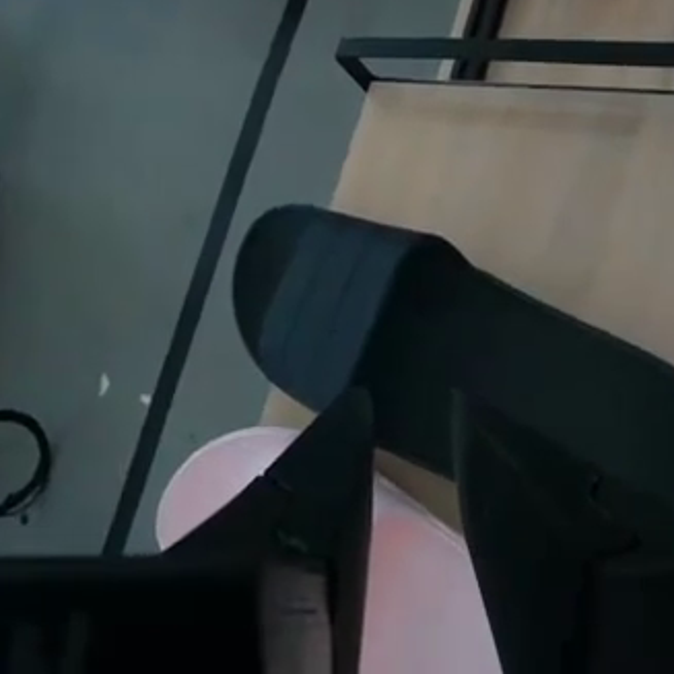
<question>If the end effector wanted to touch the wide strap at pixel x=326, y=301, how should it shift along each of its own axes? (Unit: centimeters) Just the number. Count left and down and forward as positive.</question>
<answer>+2.2, +4.5, +18.9</answer>
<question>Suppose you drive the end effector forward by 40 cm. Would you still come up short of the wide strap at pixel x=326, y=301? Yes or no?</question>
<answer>No.</answer>
